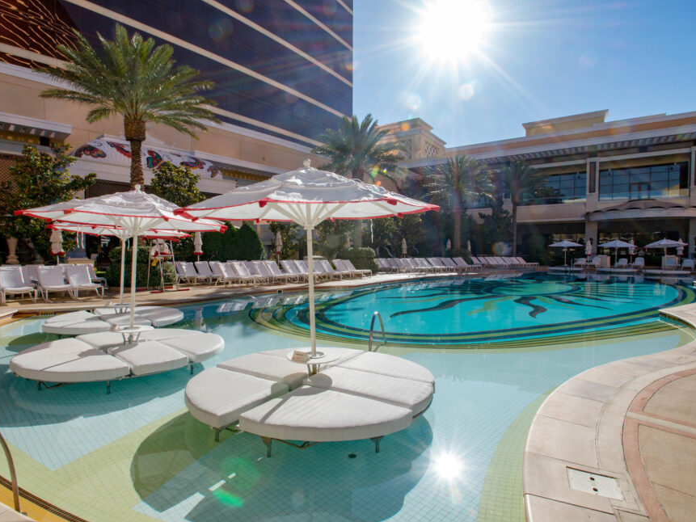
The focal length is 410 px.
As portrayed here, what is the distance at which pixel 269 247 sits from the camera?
27874 millimetres

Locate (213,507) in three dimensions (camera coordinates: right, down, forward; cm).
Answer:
(-91, 165, 275)

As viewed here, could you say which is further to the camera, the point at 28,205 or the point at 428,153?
the point at 428,153

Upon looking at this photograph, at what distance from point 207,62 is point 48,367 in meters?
34.4

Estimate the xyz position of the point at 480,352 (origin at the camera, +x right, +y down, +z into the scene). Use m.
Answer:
(2.18, 1.51, 6.82)

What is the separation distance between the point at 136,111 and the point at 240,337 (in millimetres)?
11808

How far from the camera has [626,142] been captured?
31268 millimetres

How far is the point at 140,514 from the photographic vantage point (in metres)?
2.65

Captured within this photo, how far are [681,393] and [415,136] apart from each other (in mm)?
40627

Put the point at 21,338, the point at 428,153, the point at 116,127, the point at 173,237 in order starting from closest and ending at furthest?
the point at 21,338, the point at 173,237, the point at 116,127, the point at 428,153

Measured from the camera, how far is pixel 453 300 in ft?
44.3

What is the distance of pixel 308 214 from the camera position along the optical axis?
431cm

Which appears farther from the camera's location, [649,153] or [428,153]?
[428,153]

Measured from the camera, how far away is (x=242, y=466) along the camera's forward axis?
324 centimetres

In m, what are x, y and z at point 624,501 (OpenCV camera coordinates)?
(1.59, 1.38, 2.39)

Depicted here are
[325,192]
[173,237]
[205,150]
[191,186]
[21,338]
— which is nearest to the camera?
[325,192]

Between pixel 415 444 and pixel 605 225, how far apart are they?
118ft

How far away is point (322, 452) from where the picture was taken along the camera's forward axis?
3459 mm

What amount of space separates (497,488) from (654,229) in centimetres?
3653

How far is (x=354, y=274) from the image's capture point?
2041 centimetres

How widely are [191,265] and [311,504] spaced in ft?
47.2

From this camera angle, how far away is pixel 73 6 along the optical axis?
24.9 meters
